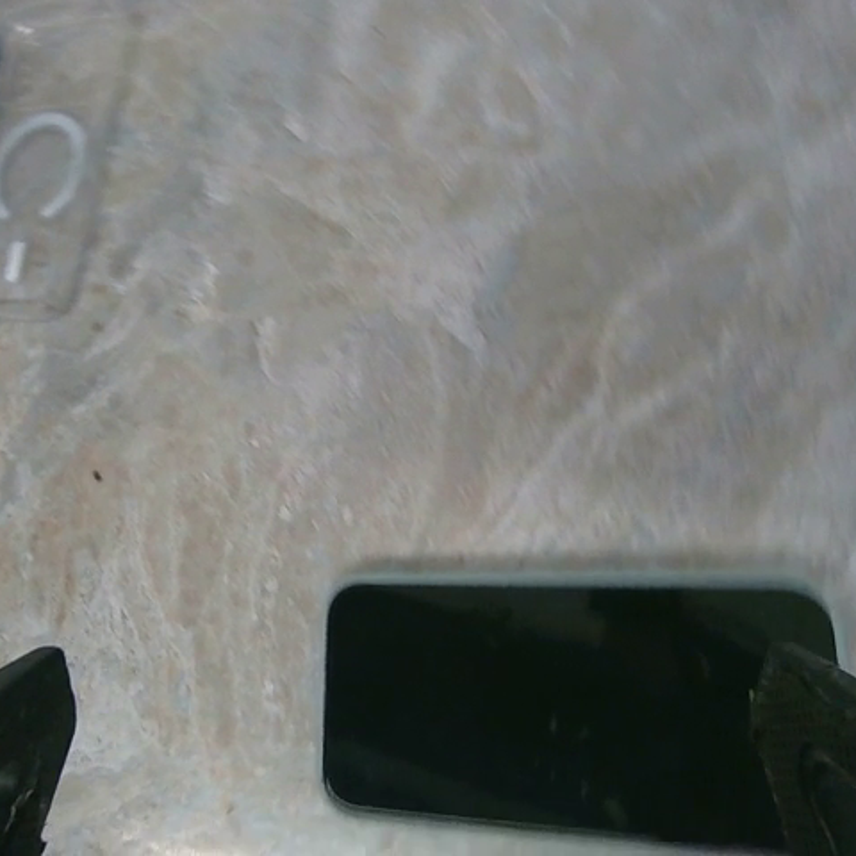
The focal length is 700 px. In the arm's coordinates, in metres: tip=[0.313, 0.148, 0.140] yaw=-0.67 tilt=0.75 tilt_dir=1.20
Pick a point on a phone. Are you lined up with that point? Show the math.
Phone: pixel (575, 708)
Where the gripper would land, going straight down: (523, 643)
Gap right in the picture ≈ 0.014 m
Gap up in the picture ≈ -0.017 m
Picture right, in the arm's axes = (cos(yaw), sin(yaw)) = (cos(-0.67), sin(-0.67)) = (0.784, -0.621)
Picture up, in the arm's axes = (-sin(yaw), cos(yaw)) = (0.621, 0.784)
Move = gap right × picture right + gap up × picture up = 0.014 × (0.784, -0.621) + (-0.017) × (0.621, 0.784) = (0.000, -0.022) m
Goal = tip + move = (0.313, 0.148) + (0.000, -0.022) = (0.313, 0.126) m
Length of the move = √(0.000² + (-0.022)²) = 0.022 m
Lined up (within 0.02 m)? 0.022 ≥ 0.02, so no
